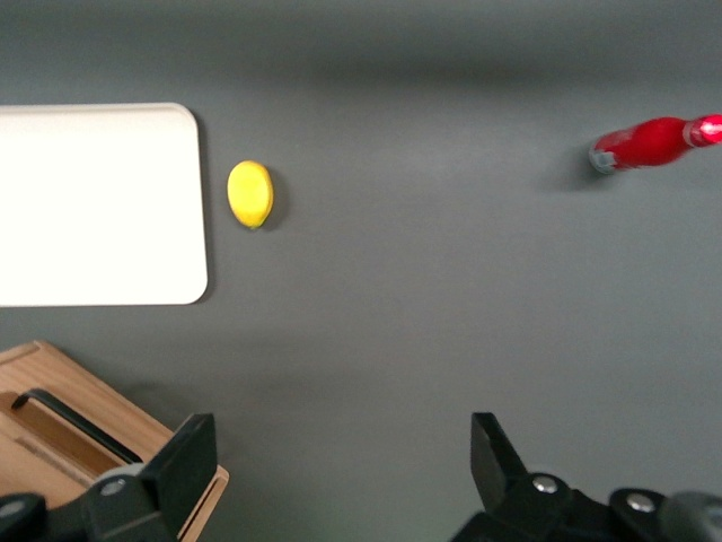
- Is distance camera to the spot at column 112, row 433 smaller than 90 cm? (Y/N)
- Y
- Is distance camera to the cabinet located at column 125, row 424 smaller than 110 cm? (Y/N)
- Y
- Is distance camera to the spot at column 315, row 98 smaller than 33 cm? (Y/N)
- N
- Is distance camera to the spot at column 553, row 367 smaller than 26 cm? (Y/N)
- N
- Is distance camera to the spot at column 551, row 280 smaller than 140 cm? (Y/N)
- Y
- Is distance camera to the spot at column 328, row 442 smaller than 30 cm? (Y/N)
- N
